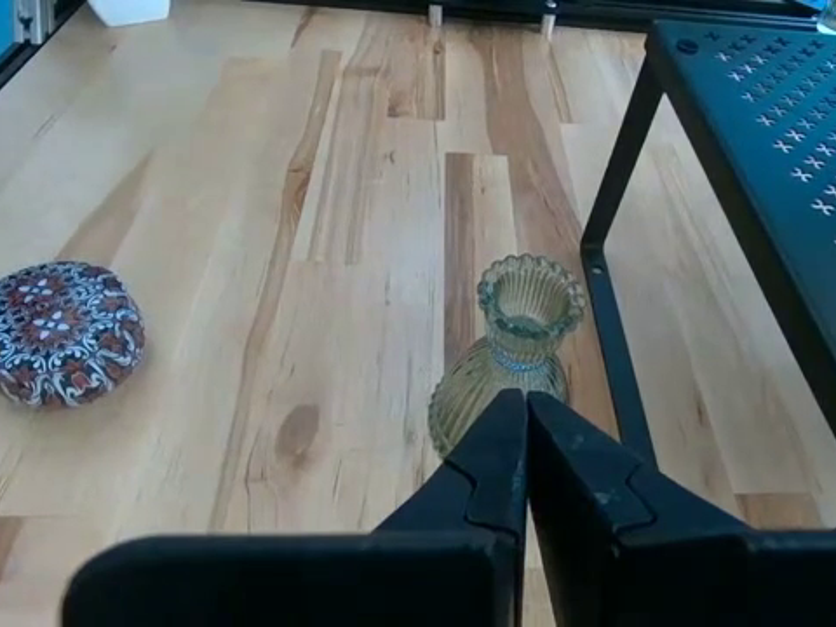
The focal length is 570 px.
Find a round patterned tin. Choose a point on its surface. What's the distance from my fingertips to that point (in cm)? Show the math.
Where the fingertips would meet: at (535, 412), depth ≈ 10.9 cm
Round patterned tin: at (47, 333), depth ≈ 22.5 cm
Forward = object depth − fingertip depth = 22.5 − 10.9 = 11.6 cm
Right of the fingertips ≈ -18.6 cm
Down from the fingertips ≈ -1.1 cm
Distance = √(forward² + right² + down²) = √(11.6² + (-18.6)² + (-1.1)²) = 21.9 cm
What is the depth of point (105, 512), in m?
0.222
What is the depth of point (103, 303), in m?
0.239
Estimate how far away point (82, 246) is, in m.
0.309
